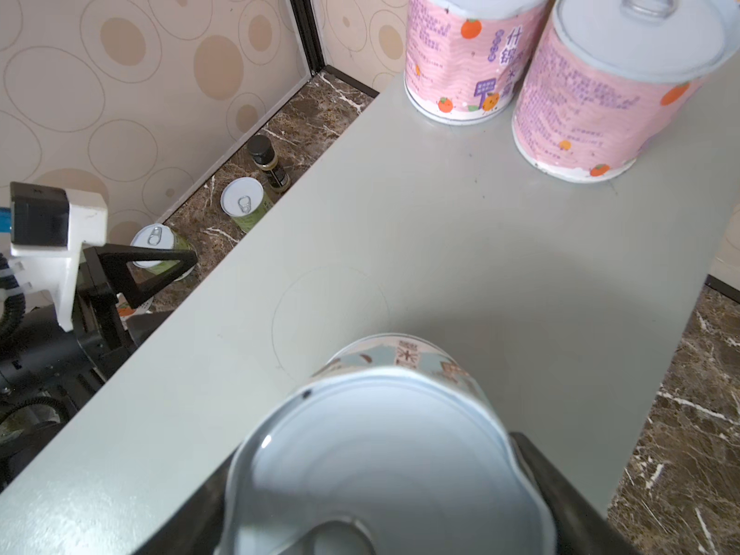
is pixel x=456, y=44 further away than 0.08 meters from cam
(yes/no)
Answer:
yes
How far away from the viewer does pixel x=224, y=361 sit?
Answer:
Approximately 15.9 centimeters.
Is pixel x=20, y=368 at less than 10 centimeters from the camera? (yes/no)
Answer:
no
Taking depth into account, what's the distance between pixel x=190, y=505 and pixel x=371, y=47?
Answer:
Straight line: 74.8 centimeters.
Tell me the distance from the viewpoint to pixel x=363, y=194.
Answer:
It's roughly 18.4 centimeters from the lens.
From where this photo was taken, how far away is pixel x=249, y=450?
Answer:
The depth is 7.1 centimeters.
